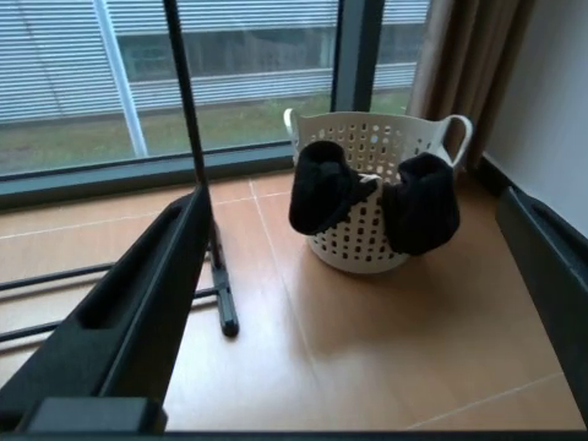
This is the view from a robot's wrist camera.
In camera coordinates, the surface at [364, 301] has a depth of 102 cm.
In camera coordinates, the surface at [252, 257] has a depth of 114 cm.
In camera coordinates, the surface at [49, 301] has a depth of 102 cm.
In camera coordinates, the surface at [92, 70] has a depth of 120 cm.
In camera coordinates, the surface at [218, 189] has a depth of 138 cm.
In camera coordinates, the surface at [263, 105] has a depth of 141 cm.
